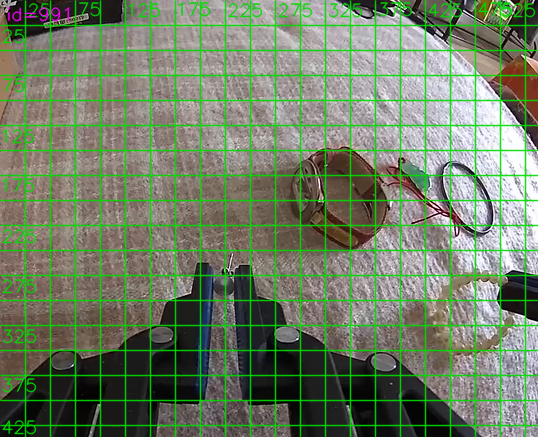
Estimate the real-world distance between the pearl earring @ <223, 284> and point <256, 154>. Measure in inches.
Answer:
roughly 3.5 in
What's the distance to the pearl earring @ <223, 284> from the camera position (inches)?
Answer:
roughly 5.3 in
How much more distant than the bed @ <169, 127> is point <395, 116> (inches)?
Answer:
roughly 2.8 in
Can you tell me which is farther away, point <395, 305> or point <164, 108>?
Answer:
point <164, 108>
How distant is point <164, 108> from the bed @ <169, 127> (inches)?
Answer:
roughly 0.7 in
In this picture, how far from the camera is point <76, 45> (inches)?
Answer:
roughly 8.1 in
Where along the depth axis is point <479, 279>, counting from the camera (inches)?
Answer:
roughly 7.5 in
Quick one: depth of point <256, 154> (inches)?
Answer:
roughly 7.4 in
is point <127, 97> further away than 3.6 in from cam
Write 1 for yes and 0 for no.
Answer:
1
